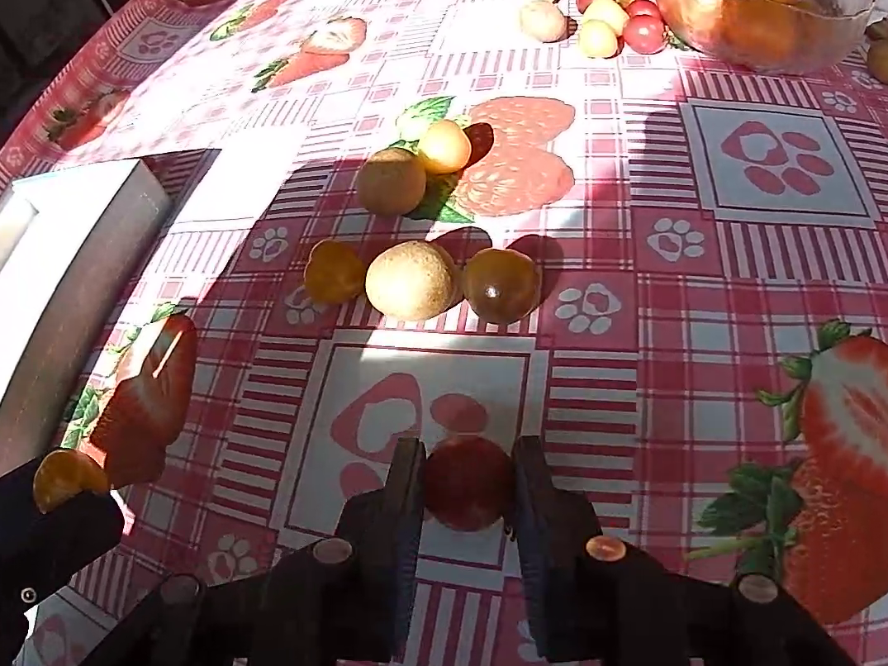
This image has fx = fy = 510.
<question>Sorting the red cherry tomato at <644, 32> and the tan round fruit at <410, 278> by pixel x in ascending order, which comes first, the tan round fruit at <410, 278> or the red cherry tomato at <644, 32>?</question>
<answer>the tan round fruit</answer>
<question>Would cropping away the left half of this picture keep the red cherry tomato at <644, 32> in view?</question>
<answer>yes</answer>
